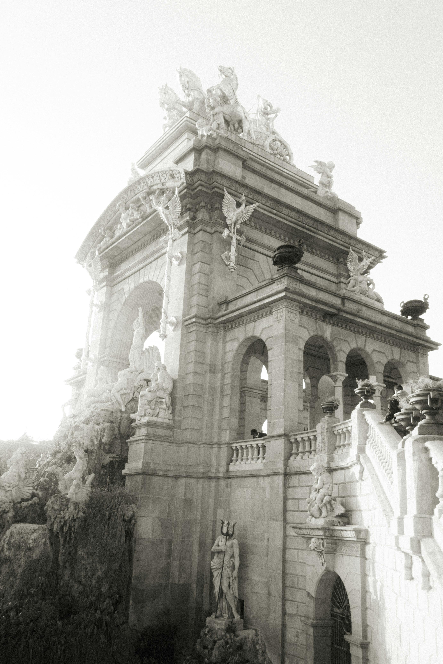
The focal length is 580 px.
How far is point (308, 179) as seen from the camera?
2917 centimetres

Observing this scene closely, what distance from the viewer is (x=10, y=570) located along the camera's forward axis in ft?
55.0

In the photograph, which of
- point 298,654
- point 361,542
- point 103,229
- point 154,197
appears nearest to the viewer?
point 361,542

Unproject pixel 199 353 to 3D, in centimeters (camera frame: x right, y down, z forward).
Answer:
(-76, 76, 2068)

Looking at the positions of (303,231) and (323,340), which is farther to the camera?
(303,231)

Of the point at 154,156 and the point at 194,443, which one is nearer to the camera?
the point at 194,443

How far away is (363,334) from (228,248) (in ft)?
19.7

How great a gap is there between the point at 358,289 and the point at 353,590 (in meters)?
13.5

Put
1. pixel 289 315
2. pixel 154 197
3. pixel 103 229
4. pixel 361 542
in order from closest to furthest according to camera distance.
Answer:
1. pixel 361 542
2. pixel 289 315
3. pixel 154 197
4. pixel 103 229

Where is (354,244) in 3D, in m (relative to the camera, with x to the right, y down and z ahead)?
(6.21, -4.08, 27.36)

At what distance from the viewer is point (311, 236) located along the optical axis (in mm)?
25536

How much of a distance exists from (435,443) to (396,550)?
212cm

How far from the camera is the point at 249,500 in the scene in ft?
57.3

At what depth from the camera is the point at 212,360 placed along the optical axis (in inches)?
814

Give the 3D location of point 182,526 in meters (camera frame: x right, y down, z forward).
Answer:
(-1.23, 6.18, 18.50)

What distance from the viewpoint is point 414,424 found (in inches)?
379

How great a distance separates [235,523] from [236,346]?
5937 millimetres

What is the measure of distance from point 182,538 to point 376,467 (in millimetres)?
8887

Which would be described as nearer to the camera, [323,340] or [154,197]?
[323,340]

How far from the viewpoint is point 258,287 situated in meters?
19.5

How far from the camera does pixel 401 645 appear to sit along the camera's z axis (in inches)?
352

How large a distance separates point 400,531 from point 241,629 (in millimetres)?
9650

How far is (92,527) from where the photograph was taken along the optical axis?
683 inches
